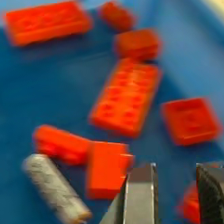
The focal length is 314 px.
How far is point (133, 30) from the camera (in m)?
0.257
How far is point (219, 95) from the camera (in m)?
0.198
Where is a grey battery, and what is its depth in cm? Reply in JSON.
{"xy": [54, 191], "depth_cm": 17.1}
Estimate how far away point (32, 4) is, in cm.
25.2
